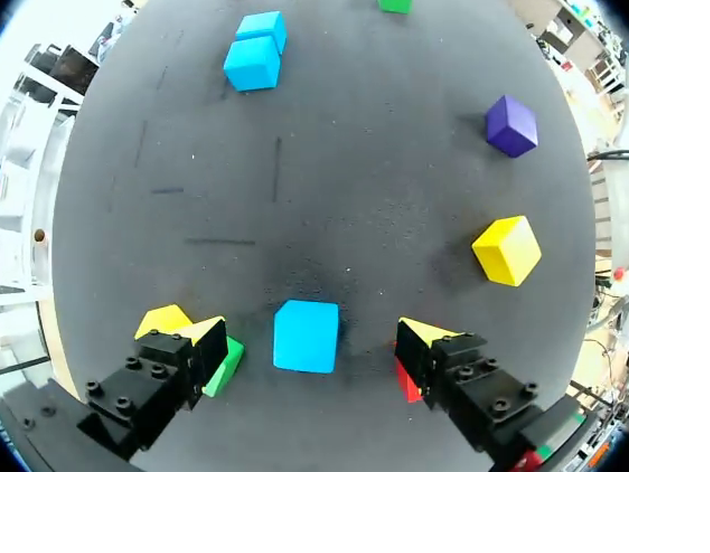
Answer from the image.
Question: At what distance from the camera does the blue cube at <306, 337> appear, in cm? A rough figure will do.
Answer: 10 cm.

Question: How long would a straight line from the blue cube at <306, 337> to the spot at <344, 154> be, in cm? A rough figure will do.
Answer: 10 cm.

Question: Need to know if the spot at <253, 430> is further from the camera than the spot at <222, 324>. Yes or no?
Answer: Yes.

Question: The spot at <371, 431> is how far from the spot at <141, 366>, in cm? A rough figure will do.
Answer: 16 cm.

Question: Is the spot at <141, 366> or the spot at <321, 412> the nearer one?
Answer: The spot at <141, 366>.

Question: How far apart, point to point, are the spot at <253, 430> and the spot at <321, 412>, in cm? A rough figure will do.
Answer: 6 cm.

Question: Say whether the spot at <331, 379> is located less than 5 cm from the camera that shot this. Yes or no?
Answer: No.

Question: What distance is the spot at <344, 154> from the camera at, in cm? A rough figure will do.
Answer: 14 cm.

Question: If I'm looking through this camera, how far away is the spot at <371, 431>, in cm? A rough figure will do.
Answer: 12 cm.

